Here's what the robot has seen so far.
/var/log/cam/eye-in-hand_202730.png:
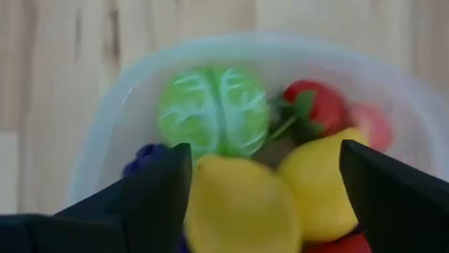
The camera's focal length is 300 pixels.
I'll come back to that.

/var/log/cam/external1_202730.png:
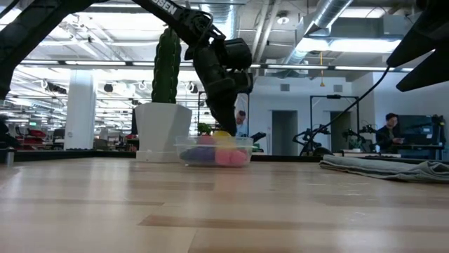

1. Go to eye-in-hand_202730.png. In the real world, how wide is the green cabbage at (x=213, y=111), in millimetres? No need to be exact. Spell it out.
fifty millimetres
